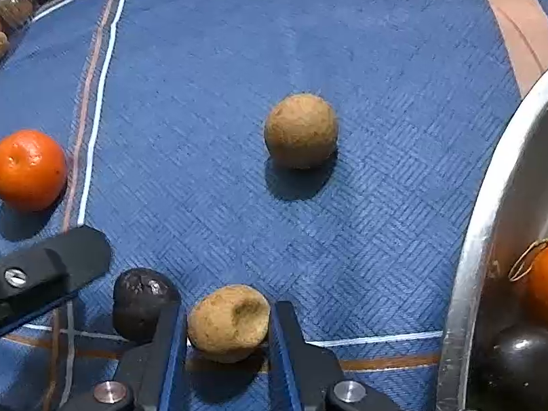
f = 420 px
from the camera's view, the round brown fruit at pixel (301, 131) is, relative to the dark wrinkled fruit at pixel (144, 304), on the right.
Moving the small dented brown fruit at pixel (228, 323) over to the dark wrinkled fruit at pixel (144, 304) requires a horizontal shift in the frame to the left.
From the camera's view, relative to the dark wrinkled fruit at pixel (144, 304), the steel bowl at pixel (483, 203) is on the right.
